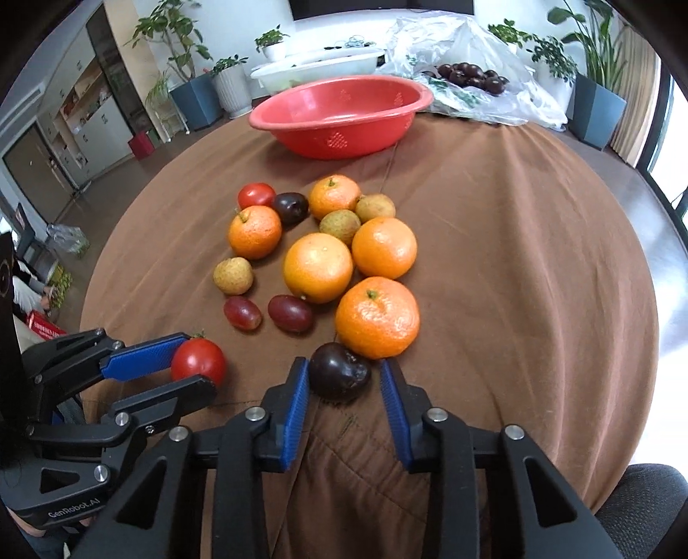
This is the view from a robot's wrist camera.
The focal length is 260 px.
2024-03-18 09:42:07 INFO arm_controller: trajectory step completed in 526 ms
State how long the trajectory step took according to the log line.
The trajectory step took 526 ms.

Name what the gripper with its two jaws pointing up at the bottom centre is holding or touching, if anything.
A dark, round, shiny fruit

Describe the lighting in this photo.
Bright, with daylight from the right

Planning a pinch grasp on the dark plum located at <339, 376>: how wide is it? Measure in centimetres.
Side to side, the width of the dark plum located at <339, 376> is about 2.6 centimetres.

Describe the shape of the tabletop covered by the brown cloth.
Round

